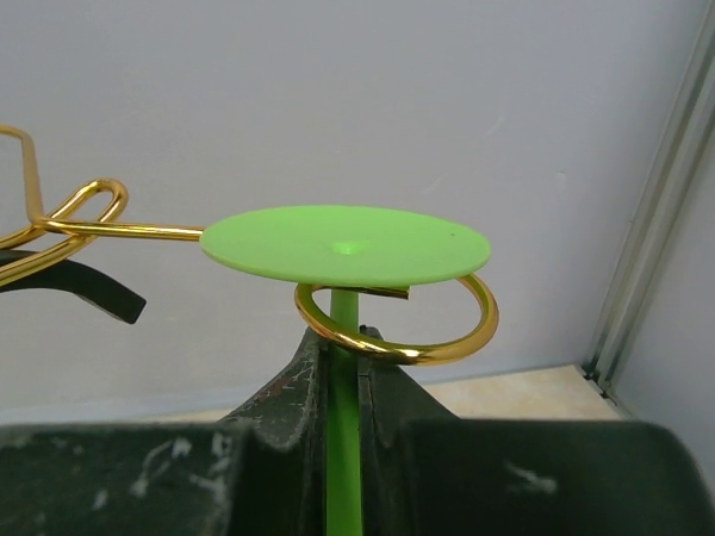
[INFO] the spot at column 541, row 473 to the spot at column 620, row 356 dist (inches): 23.2
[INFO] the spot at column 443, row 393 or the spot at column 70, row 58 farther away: spot at column 443, row 393
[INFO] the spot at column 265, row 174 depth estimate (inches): 15.0
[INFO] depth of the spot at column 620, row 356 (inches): 21.1
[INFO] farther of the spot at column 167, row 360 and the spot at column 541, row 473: spot at column 167, row 360
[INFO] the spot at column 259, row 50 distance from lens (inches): 13.3
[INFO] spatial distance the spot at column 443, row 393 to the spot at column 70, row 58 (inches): 16.7
